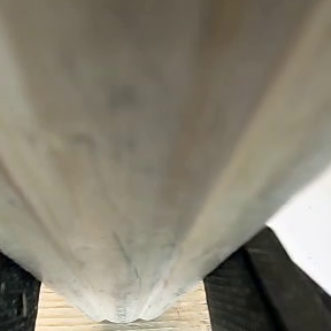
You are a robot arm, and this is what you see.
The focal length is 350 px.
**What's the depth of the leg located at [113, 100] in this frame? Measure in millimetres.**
Around 44 millimetres.

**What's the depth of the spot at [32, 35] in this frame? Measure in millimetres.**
Around 38 millimetres.

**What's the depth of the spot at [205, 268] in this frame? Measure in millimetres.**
Around 79 millimetres.

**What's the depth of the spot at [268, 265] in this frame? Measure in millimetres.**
Around 68 millimetres.

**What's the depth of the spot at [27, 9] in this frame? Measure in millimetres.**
Around 36 millimetres.

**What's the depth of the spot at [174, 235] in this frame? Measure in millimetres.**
Around 63 millimetres.

